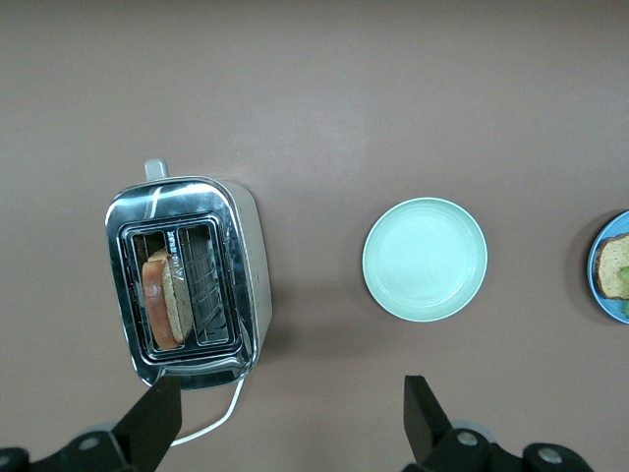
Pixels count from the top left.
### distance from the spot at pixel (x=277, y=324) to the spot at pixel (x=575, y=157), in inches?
The 3D distance between the spot at pixel (x=277, y=324) and the spot at pixel (x=575, y=157) comes to 21.7 in.

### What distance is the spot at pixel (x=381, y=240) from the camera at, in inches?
The distance between the lens and the spot at pixel (x=381, y=240) is 23.9 in.

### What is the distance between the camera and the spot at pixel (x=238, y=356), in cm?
The spot at pixel (x=238, y=356) appears at a camera distance of 44.5 cm.

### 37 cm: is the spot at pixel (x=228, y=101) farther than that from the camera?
yes

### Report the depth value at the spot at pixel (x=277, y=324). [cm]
From where the picture was taken, the spot at pixel (x=277, y=324) is about 62.6 cm away.

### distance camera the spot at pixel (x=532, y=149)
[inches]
The z-distance from the camera to the spot at pixel (x=532, y=149) is 23.7 in.

